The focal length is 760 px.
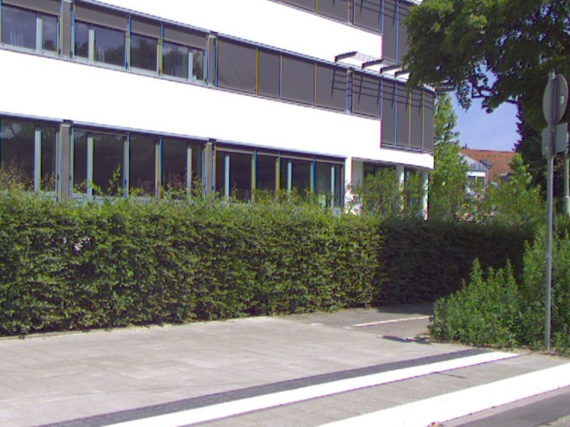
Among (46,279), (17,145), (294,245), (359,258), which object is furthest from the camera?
(17,145)

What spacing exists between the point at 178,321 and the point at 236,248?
5.01ft

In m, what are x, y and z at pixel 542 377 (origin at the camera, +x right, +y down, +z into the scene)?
(2.64, 1.66, 8.43)

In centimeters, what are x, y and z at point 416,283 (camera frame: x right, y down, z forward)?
(263, 138, 1614)

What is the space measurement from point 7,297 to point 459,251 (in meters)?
10.9

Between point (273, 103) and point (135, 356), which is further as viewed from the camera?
point (273, 103)

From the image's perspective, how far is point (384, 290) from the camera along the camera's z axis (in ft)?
50.0

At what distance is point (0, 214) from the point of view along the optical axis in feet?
29.1

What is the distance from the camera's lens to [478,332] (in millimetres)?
10606

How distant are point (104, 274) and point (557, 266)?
19.5 feet

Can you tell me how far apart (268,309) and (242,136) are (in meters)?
11.5

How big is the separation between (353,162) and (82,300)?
1971cm

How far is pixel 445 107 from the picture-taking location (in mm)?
37444

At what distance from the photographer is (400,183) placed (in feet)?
84.8

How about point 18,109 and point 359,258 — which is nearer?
point 359,258

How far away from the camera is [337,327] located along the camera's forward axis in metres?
11.4

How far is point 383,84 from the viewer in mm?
29522

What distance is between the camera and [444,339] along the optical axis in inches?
415

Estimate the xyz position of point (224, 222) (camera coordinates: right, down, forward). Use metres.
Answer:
(-0.94, 0.14, 11.76)

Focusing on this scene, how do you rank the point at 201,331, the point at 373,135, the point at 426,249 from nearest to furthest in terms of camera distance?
1. the point at 201,331
2. the point at 426,249
3. the point at 373,135

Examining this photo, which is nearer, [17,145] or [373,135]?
[17,145]

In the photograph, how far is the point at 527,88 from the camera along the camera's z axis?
18437mm

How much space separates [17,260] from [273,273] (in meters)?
4.90
